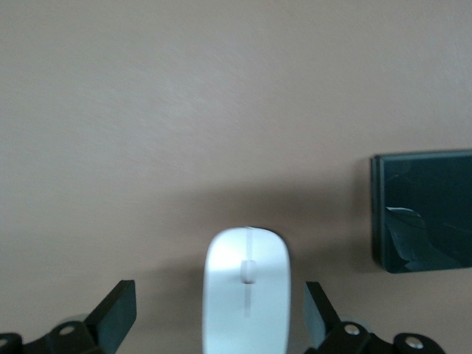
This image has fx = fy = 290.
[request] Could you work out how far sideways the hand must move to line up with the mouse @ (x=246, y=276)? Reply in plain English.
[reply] Should be 1.6 centimeters right.
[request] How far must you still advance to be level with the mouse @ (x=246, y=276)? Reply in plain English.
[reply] Roughly 3.2 centimeters ahead of the tips.
